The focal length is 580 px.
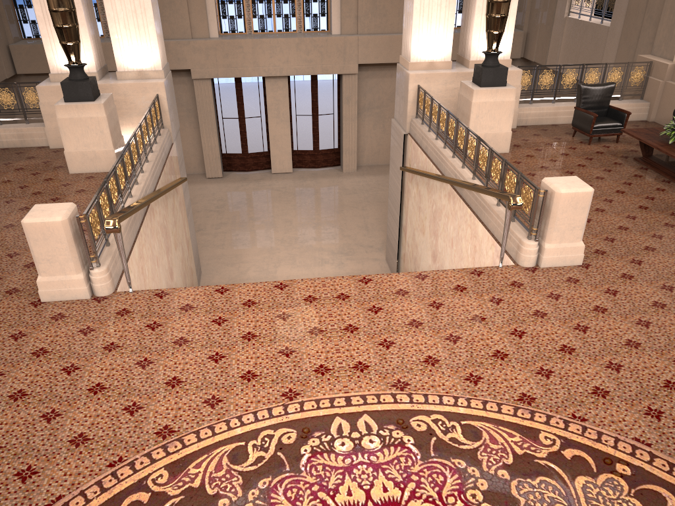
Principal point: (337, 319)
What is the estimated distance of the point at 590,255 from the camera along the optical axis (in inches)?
242

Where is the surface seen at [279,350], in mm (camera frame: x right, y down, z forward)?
(-473, 251, 4763)

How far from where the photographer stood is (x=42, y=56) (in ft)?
48.1

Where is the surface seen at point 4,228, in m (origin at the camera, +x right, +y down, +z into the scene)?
(-3.92, -1.08, 6.84)

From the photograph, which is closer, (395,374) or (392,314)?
(395,374)

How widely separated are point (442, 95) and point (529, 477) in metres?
7.83

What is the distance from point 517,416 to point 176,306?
3.12 m

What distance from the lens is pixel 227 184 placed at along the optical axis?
16.5m

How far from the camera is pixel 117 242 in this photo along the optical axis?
5253 millimetres

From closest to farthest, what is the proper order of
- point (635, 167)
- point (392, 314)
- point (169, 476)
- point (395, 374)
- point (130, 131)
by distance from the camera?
1. point (169, 476)
2. point (395, 374)
3. point (392, 314)
4. point (635, 167)
5. point (130, 131)

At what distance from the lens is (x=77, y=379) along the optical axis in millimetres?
4461

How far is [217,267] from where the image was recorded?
12.3 m

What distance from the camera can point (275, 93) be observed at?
15948mm

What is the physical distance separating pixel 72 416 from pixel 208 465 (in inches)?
45.1

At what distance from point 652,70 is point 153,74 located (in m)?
8.71

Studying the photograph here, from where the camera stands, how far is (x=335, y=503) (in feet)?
11.4

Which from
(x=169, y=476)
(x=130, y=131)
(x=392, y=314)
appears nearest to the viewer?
(x=169, y=476)

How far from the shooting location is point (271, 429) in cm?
400

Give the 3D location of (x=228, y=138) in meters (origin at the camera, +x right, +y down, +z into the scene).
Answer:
(-3.15, -5.23, 16.78)

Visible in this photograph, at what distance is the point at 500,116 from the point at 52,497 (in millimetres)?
7907

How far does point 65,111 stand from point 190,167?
935cm

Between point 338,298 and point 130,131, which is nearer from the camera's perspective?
point 338,298

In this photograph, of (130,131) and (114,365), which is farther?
(130,131)
